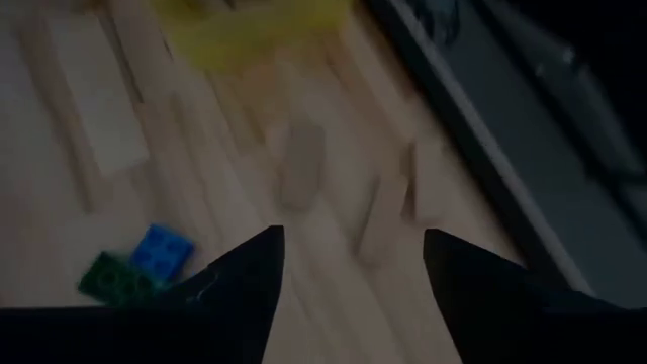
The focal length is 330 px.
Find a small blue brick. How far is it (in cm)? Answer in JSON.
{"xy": [163, 252], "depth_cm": 24.5}
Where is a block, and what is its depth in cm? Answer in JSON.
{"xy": [306, 141], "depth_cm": 28.8}
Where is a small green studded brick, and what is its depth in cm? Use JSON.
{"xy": [113, 283], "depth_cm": 23.4}
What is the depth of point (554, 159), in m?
1.29
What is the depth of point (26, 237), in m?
0.26
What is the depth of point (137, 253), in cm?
24.2
